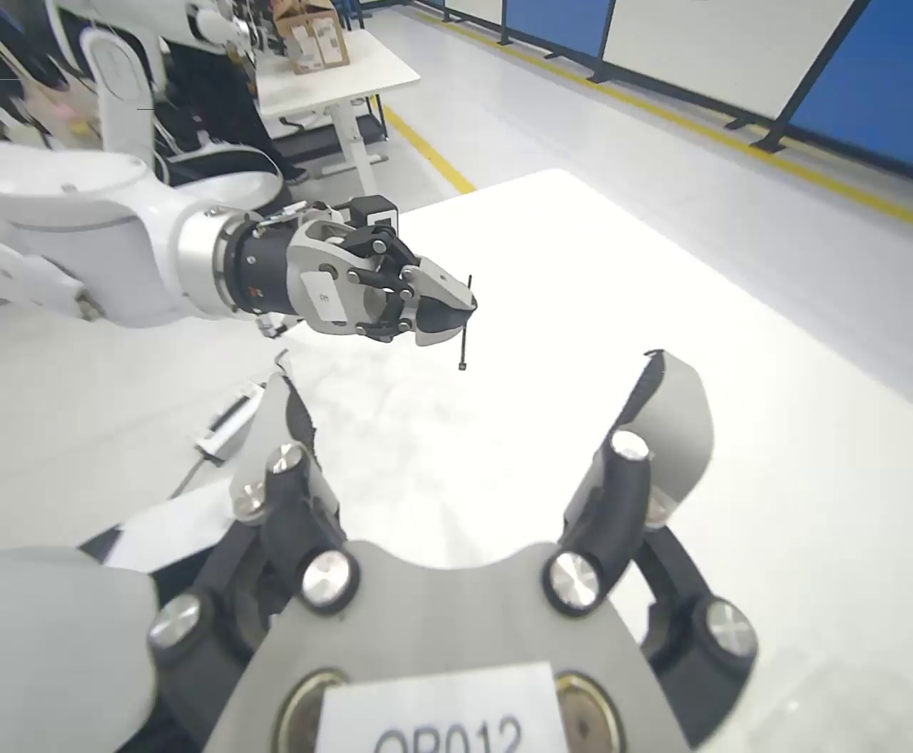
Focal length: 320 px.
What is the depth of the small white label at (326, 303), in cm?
21.7
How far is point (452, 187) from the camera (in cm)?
174.5
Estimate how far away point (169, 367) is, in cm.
113.4
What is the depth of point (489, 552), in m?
0.285
